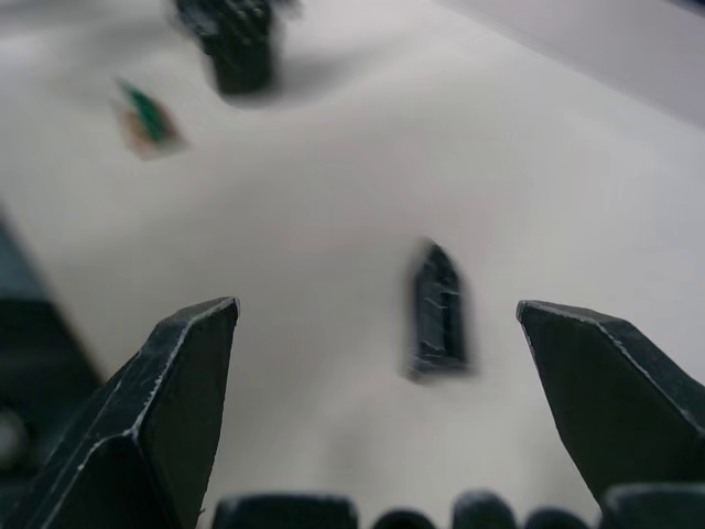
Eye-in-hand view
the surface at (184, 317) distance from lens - 7.8 centimeters
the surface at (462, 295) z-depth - 19.5 centimeters
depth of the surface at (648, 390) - 6.4 centimeters
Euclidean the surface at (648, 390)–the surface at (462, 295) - 13.2 centimeters
